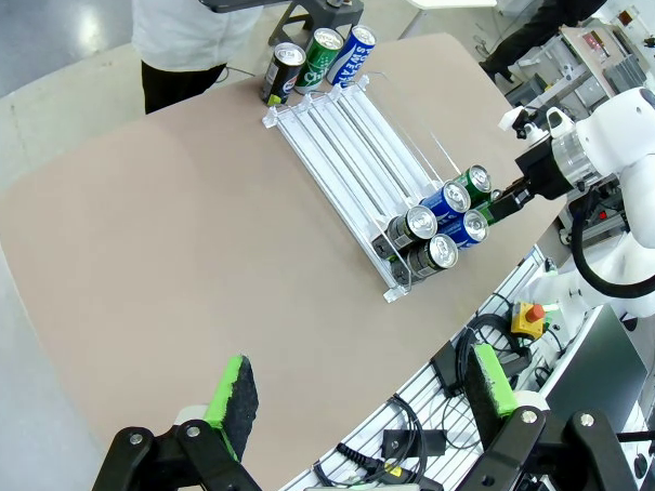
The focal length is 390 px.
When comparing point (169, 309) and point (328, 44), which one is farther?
point (328, 44)

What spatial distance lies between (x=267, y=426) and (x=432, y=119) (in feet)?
2.28

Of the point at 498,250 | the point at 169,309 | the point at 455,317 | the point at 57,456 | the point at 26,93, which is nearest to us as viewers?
the point at 169,309

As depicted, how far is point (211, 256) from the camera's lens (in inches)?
21.71

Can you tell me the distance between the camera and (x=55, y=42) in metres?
1.42

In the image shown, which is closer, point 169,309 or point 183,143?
point 169,309

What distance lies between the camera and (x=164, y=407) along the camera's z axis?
18.23 inches

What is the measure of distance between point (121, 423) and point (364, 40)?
718 mm

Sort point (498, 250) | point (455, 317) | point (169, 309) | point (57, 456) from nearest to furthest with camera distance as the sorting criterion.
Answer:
point (169, 309)
point (455, 317)
point (498, 250)
point (57, 456)

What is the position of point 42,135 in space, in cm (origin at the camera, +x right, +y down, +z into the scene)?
(-120.5, -46.7, 130.5)

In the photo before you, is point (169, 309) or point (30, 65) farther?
point (30, 65)

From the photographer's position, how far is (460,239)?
1.912 feet

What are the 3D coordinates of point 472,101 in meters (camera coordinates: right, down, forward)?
(0.369, -0.369, 0.909)

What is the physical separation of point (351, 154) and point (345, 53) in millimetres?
191

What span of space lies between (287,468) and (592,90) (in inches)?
134.89

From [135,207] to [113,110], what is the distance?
125.5 cm

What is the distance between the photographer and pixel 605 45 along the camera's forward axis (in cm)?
176.4

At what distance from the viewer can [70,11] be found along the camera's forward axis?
58.90 inches

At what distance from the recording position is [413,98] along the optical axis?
0.82 m

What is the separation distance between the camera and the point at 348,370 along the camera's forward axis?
22.67 inches

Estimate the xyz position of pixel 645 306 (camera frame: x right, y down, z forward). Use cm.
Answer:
(68.7, 13.0, 64.0)

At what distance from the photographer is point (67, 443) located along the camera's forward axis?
0.98 m

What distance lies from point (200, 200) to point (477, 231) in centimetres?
42.3
